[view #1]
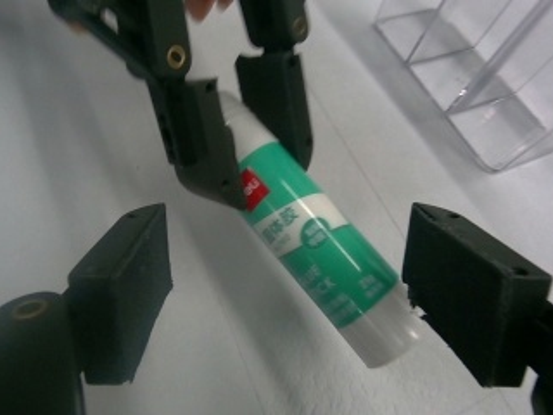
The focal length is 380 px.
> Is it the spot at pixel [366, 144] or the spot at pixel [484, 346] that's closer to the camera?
For the spot at pixel [366, 144] versus the spot at pixel [484, 346], closer to the camera is the spot at pixel [484, 346].
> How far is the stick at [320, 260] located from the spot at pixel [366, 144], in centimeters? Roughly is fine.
The distance from the stick at [320, 260] to the spot at pixel [366, 144] is 12cm.
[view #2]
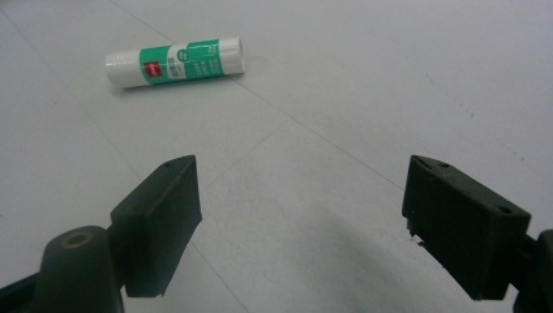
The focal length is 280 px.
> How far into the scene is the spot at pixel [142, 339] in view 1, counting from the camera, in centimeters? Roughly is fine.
The camera's distance to the spot at pixel [142, 339] in view 1 comes out to 8cm.
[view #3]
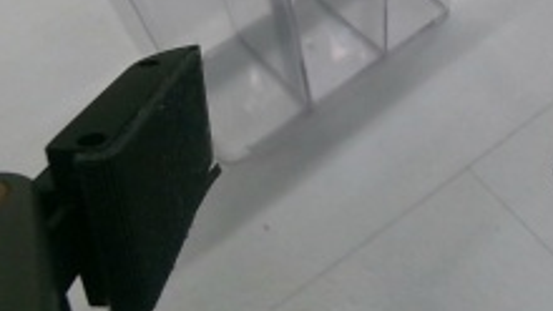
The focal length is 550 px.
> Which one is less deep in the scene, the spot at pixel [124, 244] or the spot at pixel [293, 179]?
Of the spot at pixel [124, 244] and the spot at pixel [293, 179], the camera is closer to the spot at pixel [124, 244].
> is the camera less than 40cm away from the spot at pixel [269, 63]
yes
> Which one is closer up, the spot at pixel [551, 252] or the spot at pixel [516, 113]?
The spot at pixel [551, 252] and the spot at pixel [516, 113] differ in depth, and the closer of them is the spot at pixel [551, 252].
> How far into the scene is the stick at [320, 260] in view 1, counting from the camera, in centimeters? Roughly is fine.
Relative to the camera, the stick at [320, 260] in view 1 sits at a depth of 11cm.
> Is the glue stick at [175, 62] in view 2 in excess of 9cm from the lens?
yes
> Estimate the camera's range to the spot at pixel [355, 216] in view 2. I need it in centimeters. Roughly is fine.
The depth at the spot at pixel [355, 216] in view 2 is 14cm.
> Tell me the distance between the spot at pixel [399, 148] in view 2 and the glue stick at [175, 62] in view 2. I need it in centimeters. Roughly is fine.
The straight-line distance between the spot at pixel [399, 148] in view 2 and the glue stick at [175, 62] in view 2 is 16cm.
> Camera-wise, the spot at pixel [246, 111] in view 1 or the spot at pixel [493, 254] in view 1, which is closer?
Of the spot at pixel [246, 111] in view 1 and the spot at pixel [493, 254] in view 1, the shallower in depth is the spot at pixel [493, 254] in view 1.
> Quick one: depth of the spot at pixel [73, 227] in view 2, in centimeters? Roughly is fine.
The spot at pixel [73, 227] in view 2 has a depth from the camera of 15cm.
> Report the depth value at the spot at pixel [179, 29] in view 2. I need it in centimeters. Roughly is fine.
The range from the camera to the spot at pixel [179, 29] in view 2 is 26cm.
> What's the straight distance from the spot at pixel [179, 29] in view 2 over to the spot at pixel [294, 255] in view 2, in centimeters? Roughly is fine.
The 3D distance between the spot at pixel [179, 29] in view 2 and the spot at pixel [294, 255] in view 2 comes to 23cm.
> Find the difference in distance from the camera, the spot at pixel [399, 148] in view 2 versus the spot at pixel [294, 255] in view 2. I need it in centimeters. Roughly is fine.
The extra depth of the spot at pixel [399, 148] in view 2 over the spot at pixel [294, 255] in view 2 is 3cm.
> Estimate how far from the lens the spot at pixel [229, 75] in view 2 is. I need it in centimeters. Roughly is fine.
The depth of the spot at pixel [229, 75] in view 2 is 21cm.
